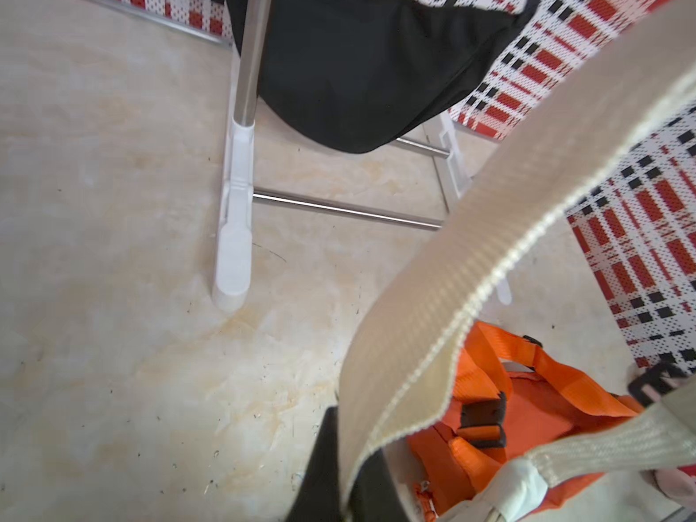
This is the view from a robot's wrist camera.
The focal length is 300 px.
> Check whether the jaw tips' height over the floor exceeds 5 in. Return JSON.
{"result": true}
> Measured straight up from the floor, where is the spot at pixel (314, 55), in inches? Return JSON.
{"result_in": 5.9}
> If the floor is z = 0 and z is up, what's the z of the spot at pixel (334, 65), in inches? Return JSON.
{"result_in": 6.0}
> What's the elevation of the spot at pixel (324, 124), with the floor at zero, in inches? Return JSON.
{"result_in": 4.2}
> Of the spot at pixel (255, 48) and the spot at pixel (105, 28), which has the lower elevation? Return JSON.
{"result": "spot at pixel (105, 28)"}
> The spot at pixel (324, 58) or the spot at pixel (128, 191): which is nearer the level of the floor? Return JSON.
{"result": "spot at pixel (128, 191)"}
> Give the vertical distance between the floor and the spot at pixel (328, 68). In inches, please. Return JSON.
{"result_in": 5.8}
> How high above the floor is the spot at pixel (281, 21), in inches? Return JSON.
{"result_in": 6.3}
